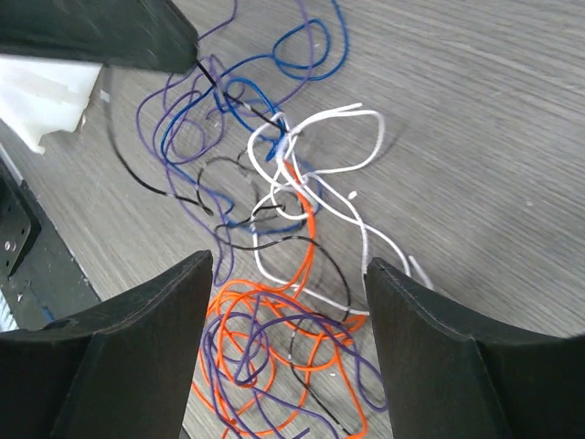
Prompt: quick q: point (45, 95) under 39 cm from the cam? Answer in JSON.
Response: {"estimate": true}

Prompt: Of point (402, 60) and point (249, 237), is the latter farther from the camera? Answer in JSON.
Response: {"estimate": true}

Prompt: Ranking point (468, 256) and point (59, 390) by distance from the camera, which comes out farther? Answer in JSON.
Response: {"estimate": "point (468, 256)"}

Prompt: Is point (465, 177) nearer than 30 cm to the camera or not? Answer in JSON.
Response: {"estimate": true}

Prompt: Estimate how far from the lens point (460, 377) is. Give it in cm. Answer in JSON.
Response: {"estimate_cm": 6.6}

